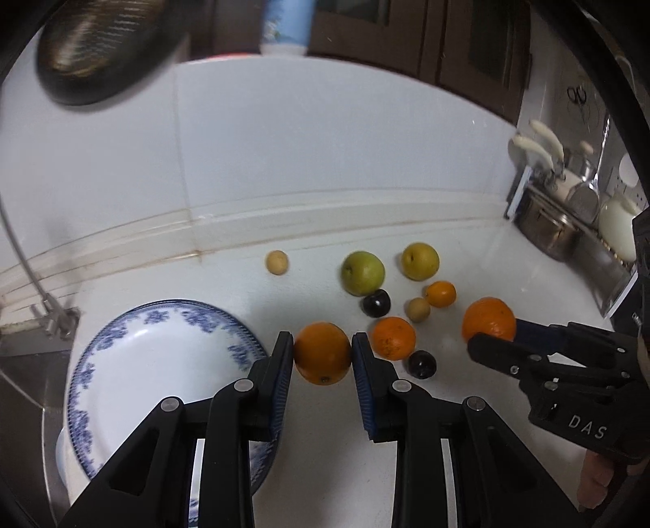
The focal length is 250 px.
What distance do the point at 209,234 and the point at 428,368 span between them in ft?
0.966

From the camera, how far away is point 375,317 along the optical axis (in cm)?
25.1

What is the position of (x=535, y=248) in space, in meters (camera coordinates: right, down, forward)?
(0.523, -0.066, 0.443)

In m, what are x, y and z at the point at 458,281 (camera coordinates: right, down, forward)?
(0.193, 0.009, 0.316)

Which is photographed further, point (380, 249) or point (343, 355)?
point (380, 249)

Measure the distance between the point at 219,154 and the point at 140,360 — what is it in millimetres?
239

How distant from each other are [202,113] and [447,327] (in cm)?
36.4

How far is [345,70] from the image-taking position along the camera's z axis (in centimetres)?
22.6

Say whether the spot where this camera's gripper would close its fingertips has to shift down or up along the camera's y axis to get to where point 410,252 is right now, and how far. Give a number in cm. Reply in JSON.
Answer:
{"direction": "up", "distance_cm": 6.2}

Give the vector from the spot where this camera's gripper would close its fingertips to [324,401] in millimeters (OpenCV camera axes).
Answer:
(2, 69, 56)

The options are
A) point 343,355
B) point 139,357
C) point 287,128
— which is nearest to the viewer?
point 343,355

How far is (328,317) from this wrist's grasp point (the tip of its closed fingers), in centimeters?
12.3

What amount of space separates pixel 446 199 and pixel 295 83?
1.121 ft

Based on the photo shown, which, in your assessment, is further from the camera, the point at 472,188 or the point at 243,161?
the point at 472,188

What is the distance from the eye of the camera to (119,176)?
0.678ft

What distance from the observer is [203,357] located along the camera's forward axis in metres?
0.197

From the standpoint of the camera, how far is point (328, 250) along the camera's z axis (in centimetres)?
33.7

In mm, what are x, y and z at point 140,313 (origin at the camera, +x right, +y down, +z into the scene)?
(-193, 41, 212)

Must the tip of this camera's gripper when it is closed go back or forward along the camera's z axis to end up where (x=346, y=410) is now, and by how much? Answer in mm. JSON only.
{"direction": "forward", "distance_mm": 51}

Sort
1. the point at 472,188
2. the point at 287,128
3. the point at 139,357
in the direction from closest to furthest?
the point at 139,357, the point at 287,128, the point at 472,188

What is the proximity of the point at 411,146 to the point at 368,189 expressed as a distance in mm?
100

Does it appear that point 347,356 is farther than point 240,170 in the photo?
No

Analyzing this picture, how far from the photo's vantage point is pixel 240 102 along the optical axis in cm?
21.7

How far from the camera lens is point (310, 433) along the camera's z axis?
16.4cm

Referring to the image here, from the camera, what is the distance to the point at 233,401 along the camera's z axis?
0.228 ft

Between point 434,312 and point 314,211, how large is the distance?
205 mm

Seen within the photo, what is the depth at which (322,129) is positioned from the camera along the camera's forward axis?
27.5 centimetres
